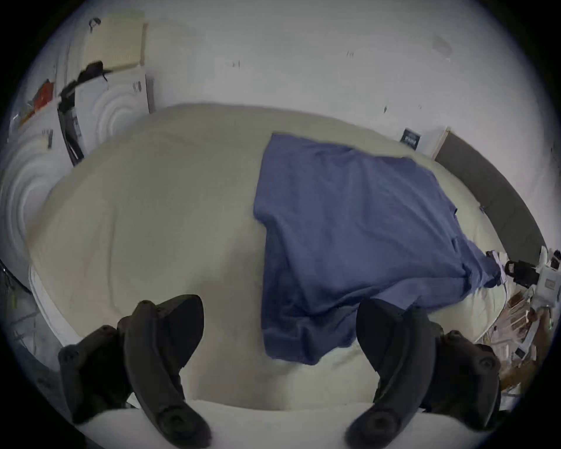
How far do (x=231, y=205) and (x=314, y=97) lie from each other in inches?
38.60

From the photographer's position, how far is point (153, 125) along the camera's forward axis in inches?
18.23

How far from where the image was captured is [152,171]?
0.26m

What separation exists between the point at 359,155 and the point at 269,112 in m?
0.54

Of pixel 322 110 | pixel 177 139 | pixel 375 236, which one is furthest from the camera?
pixel 322 110

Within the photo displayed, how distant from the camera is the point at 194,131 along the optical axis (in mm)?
417

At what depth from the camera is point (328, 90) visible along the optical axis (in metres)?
0.77

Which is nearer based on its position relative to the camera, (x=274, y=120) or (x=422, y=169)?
(x=422, y=169)

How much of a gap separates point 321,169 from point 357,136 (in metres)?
0.49

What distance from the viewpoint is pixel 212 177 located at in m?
0.27

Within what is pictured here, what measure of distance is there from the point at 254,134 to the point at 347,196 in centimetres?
31.6

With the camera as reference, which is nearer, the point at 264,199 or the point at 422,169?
the point at 264,199

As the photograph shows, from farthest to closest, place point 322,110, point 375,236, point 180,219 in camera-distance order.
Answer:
point 322,110 → point 375,236 → point 180,219

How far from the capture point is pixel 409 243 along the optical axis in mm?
238

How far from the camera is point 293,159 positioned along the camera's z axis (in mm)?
340

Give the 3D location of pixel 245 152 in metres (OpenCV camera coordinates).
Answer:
(-0.079, -0.162, 0.346)

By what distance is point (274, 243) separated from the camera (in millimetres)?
203

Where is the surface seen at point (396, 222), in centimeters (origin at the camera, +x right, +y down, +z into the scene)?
(22.0, -0.5, 26.7)

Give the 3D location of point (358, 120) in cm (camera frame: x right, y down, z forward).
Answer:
(51.1, -68.8, 88.4)

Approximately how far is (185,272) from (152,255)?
5.5 cm

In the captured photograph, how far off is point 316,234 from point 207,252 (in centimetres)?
14.3

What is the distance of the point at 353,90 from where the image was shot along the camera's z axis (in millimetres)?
742

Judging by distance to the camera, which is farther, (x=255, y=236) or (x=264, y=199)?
(x=264, y=199)
